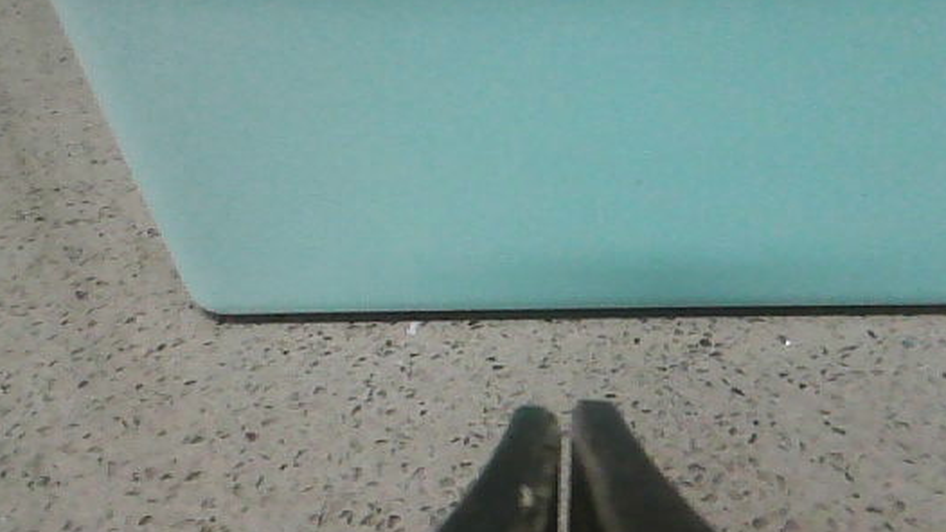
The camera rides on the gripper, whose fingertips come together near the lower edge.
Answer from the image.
Which way, up or down in the wrist camera picture, should the jaws move so they point straight at the large turquoise-blue rectangular box @ x=592, y=99?
Up in the wrist-cam view.

What's the approach-axis offset to the large turquoise-blue rectangular box @ x=592, y=99 from the fingertips?
3.1 in or so.

How far to the side of the end effector does the large turquoise-blue rectangular box @ x=592, y=99 lie?
0.3 in to the right.

